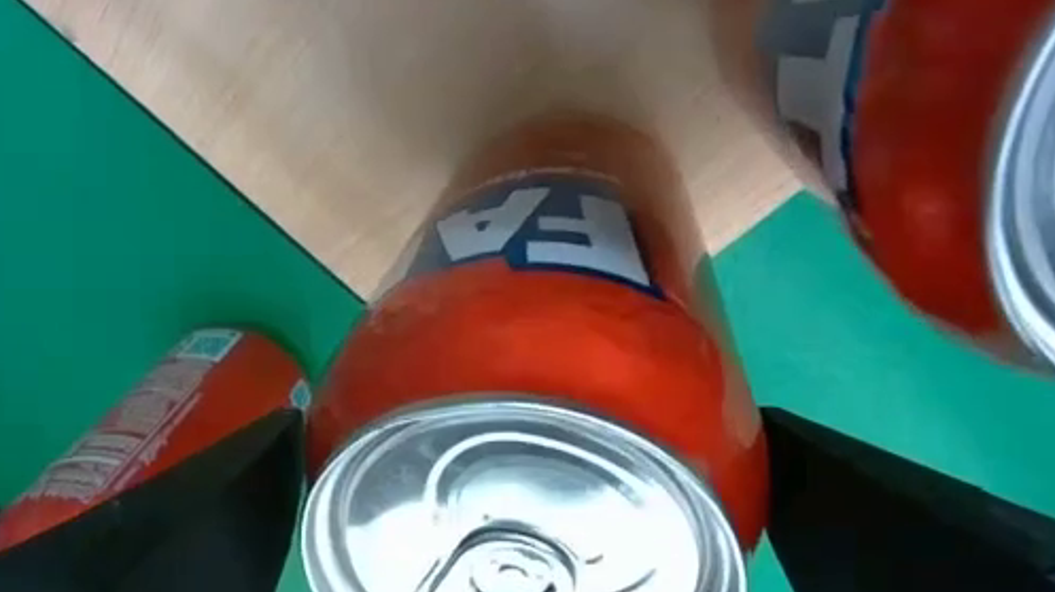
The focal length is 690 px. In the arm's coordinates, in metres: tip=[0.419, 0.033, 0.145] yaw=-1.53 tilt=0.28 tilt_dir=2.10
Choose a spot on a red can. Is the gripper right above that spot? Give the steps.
Red can: pixel (523, 506)
Going straight down, the gripper lands at: (541, 443)
Offset right in the picture: about 0.001 m
Offset up in the picture: about 0.007 m (as if seen from straight overhead; perspective puts the point's pixel below the landing spot)
Picture right, in the arm's axes = (cos(yaw), sin(yaw)) = (cos(-1.53), sin(-1.53)) = (0.041, -0.999)
Picture up, in the arm's axes = (-sin(yaw), cos(yaw)) = (0.999, 0.041)
Move = offset right * picture right + offset up * picture up = 0.001 * (0.041, -0.999) + 0.007 * (0.999, 0.041) = (0.007, -0.001) m
New position = tip + move = (0.419, 0.033) + (0.007, -0.001) = (0.426, 0.032) m
Length of the move = sqrt(0.007^2 + (-0.001)^2) = 0.007 m
Lined up (within 0.02 m)? 0.007 < 0.02, so yes
